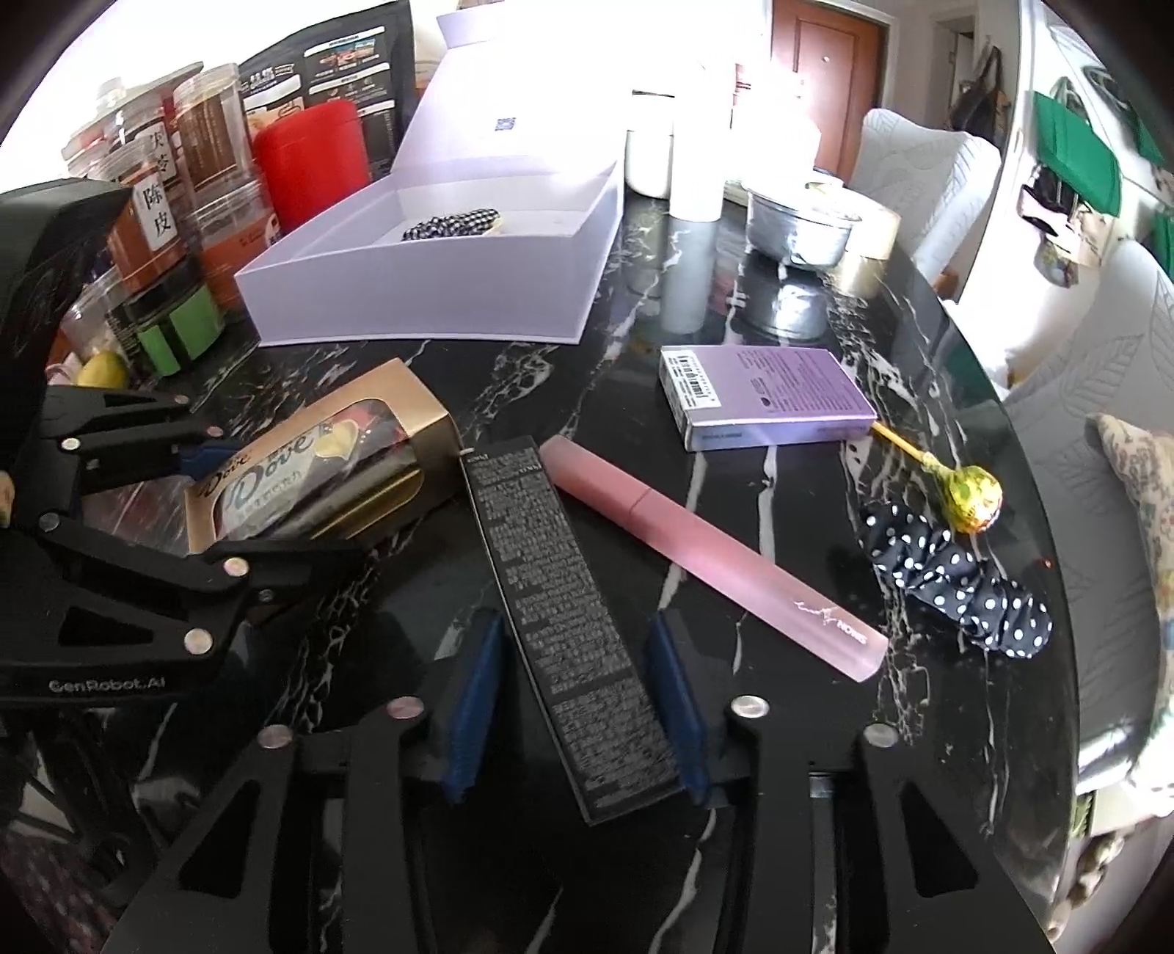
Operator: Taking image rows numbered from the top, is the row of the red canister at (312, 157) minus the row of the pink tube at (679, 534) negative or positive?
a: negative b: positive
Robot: a
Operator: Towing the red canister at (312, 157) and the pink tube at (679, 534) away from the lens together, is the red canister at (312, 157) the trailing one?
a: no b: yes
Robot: a
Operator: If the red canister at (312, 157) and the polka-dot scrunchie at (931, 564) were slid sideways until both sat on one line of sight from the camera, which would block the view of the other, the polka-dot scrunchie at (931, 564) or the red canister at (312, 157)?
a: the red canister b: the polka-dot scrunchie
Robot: b
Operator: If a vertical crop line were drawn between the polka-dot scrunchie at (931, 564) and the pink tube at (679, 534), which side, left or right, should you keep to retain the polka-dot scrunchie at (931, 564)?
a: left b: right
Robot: b
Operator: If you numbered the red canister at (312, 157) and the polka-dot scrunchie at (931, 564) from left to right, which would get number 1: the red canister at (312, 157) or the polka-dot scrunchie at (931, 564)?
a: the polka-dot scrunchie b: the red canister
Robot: b
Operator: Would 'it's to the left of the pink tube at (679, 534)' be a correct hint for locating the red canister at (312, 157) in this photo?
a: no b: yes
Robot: b
